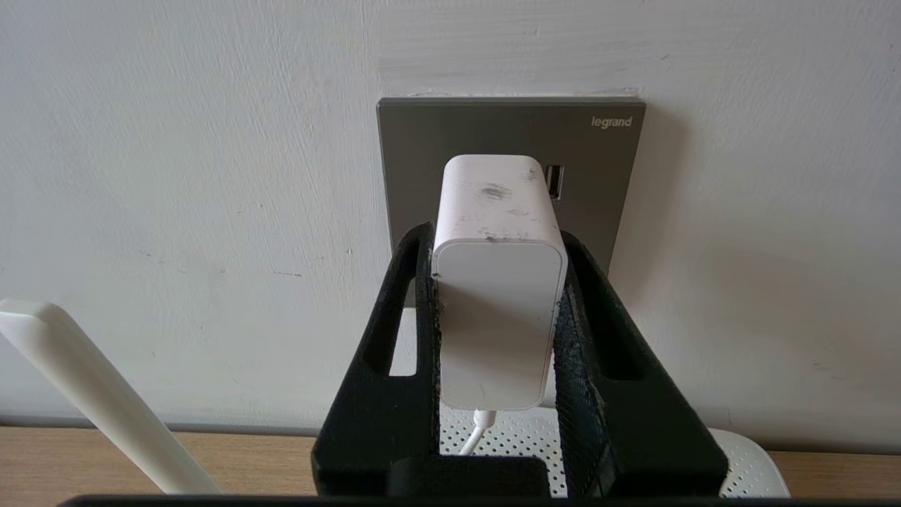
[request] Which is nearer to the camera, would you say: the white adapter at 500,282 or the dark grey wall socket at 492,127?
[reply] white adapter
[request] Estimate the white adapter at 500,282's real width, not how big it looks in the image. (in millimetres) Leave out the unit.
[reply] 28
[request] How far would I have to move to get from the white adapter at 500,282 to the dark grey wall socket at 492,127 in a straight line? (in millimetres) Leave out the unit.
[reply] 62
